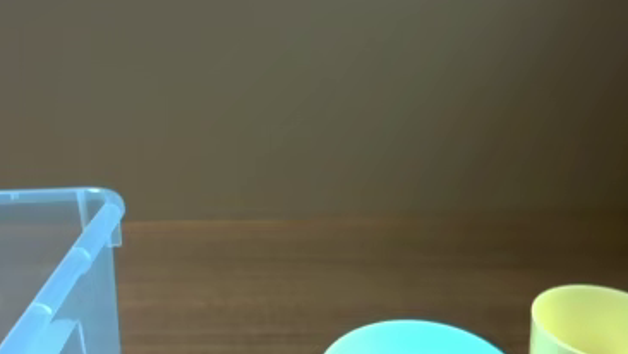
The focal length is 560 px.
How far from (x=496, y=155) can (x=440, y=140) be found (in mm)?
70

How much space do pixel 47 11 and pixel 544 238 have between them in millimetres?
551

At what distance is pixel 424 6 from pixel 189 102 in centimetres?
25.7

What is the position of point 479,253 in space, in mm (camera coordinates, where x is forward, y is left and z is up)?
(553, -165, -77)

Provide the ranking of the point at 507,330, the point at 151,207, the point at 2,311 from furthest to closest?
the point at 151,207 > the point at 507,330 > the point at 2,311

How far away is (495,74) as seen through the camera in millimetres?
601

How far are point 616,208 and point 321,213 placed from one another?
351 mm

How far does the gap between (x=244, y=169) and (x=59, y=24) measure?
9.12 inches

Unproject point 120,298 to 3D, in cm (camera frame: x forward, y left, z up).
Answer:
(47.8, 16.9, -10.6)

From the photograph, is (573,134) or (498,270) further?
(573,134)

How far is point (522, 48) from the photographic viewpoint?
1.947 feet

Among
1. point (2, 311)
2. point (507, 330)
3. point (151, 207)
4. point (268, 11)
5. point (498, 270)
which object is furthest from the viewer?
point (151, 207)

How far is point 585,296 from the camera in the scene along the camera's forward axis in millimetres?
333

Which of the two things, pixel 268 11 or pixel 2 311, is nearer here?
pixel 2 311

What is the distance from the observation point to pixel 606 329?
333mm

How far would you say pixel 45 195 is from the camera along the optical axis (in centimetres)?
33.4

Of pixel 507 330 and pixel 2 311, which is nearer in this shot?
pixel 2 311

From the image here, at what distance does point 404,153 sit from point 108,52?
0.326m

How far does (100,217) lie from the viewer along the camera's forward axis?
0.312 m

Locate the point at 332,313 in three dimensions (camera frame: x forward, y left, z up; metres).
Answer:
(0.454, -0.015, -0.113)

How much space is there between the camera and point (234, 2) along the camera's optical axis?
0.557 m

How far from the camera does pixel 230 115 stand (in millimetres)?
596

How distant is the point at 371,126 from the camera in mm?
611
